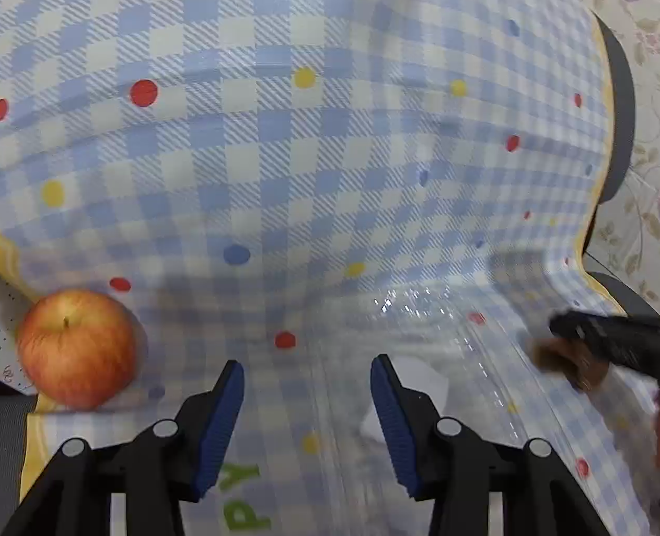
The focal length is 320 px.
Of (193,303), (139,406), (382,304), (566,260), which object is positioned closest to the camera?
(139,406)

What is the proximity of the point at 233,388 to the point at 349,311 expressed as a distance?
0.153 meters

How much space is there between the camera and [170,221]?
150 mm

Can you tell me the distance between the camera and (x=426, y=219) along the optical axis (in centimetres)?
23.0

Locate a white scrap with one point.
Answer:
[417, 381]

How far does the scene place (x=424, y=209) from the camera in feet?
0.730

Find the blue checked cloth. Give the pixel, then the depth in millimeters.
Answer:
(287, 156), 150 millimeters

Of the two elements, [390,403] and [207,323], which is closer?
[390,403]

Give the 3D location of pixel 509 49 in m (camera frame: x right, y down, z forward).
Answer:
(0.136, -0.164, 0.170)

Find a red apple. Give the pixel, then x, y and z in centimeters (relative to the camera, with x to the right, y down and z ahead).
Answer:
[78, 347], at (-13.8, 4.2, 13.3)

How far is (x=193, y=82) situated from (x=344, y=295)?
0.177m

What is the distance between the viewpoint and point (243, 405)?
0.167 meters

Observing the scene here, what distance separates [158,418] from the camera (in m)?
0.153

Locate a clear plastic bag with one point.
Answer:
[433, 355]

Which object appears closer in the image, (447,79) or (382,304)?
(447,79)

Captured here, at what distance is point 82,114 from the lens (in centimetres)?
10.1

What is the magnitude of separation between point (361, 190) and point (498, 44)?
157 mm

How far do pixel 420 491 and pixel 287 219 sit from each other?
0.145m

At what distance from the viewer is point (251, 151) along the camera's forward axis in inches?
5.53

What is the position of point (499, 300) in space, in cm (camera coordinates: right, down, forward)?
(15.5, 2.7, 26.3)

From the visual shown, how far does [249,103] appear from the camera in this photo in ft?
0.416
